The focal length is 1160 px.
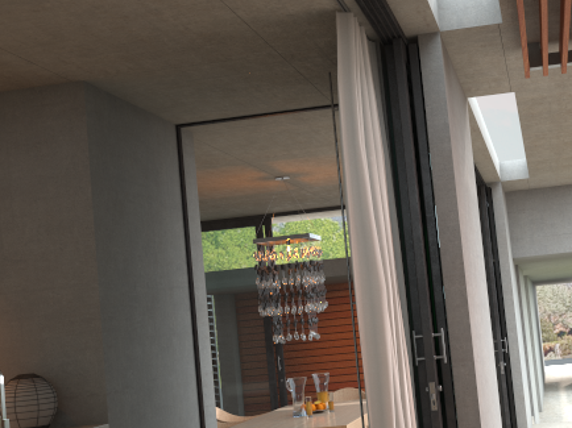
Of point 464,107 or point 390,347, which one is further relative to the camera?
point 464,107

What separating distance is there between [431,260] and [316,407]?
18.6ft

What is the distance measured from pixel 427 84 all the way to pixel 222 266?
9822 mm

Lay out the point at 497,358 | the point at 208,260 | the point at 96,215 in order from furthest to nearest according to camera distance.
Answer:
the point at 208,260, the point at 497,358, the point at 96,215

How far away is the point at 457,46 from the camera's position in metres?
7.03

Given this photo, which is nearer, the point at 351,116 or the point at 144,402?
the point at 351,116

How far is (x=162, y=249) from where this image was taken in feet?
26.8

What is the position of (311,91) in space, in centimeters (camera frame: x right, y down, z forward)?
(18, -84, 798)

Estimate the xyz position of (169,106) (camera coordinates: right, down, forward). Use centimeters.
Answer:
(-80, -75, 806)

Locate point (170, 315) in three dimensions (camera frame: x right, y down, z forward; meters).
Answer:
(-0.80, 0.71, 8.18)

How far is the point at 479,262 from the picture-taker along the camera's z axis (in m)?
7.94

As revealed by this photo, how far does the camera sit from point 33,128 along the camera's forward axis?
712 centimetres

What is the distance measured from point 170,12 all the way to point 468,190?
8.98 ft

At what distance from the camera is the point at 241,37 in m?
6.37

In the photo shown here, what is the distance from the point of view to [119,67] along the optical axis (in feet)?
22.4

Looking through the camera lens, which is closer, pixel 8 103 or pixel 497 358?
pixel 8 103

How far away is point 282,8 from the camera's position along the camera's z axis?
5.86 metres

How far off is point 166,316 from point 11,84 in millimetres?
2000

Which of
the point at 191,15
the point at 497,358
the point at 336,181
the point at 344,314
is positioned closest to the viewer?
the point at 191,15

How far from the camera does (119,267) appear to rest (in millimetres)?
7310

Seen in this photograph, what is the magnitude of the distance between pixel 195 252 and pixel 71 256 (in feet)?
6.60

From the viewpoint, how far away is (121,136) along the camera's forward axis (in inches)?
300

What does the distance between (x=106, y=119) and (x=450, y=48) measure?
2191 mm
